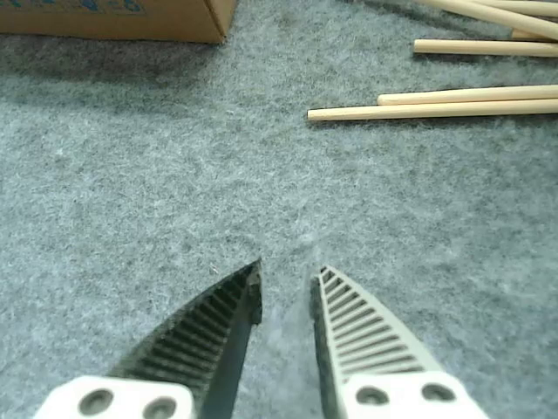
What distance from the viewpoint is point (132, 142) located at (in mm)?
191

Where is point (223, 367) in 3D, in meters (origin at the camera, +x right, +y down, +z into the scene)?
(-0.013, 0.037, 0.093)

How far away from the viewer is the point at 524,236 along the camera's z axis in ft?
0.492

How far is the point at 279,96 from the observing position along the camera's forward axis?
184mm

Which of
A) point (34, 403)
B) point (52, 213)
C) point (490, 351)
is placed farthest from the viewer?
point (52, 213)

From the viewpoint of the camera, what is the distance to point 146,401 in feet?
0.239

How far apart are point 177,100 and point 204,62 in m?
0.024

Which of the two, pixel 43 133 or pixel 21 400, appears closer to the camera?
pixel 21 400

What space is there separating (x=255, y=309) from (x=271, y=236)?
46mm

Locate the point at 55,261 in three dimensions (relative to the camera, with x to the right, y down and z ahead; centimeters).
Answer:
(-10.2, 2.4, 18.0)

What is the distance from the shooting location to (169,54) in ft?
0.663

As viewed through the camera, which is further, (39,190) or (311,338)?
(39,190)

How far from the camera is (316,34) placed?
0.625ft

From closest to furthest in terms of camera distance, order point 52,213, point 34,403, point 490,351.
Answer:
point 490,351, point 34,403, point 52,213

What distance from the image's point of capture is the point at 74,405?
0.072 metres

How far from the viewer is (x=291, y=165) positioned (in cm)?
17.4

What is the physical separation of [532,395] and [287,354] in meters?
0.086

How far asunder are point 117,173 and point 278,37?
0.102m

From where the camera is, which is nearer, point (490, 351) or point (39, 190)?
point (490, 351)

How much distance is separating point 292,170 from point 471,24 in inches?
4.11

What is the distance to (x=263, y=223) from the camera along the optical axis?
0.168 meters

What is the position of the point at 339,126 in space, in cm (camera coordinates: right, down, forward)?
(2.7, -3.7, 17.5)

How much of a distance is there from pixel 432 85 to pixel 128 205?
14.6cm
